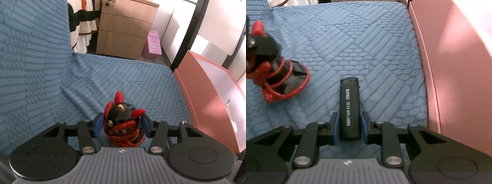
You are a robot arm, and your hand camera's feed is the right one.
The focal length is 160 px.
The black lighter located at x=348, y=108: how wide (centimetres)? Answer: 2.0 centimetres
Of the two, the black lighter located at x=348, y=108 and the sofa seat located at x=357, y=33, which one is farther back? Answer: the sofa seat
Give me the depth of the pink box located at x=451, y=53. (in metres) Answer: 0.126 metres
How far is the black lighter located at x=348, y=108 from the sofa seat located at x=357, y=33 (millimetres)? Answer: 171 millimetres
